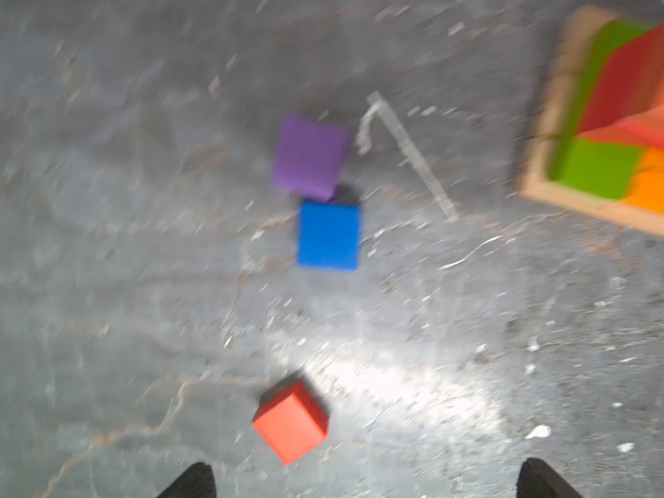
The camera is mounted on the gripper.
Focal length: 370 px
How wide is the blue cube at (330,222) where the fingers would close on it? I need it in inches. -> Side to side, the width of the blue cube at (330,222) is about 1.1 in.
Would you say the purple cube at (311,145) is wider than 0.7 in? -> yes
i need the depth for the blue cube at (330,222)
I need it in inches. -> The blue cube at (330,222) appears at a camera distance of 6.8 in.
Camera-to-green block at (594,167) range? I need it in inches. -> The camera sees the green block at (594,167) at a depth of 5.9 in.
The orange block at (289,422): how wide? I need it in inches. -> The width across the orange block at (289,422) works out to 1.3 in.
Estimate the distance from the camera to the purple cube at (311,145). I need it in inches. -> The purple cube at (311,145) lies at roughly 6.5 in from the camera.
